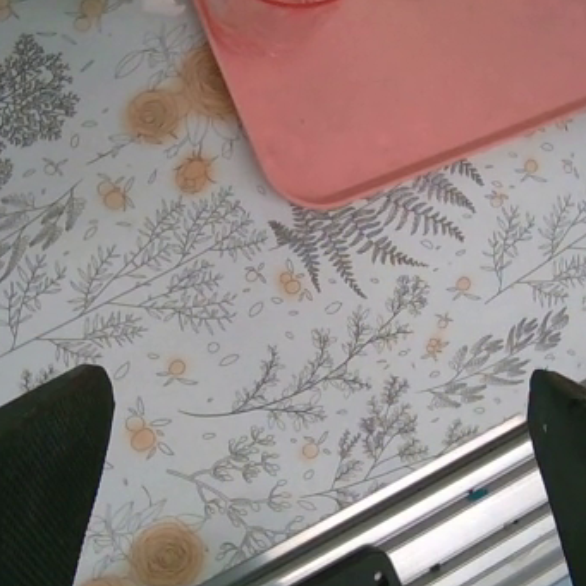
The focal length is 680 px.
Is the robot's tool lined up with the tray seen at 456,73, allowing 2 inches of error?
no
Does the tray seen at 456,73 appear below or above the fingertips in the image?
above
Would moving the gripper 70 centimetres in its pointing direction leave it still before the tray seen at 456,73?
no
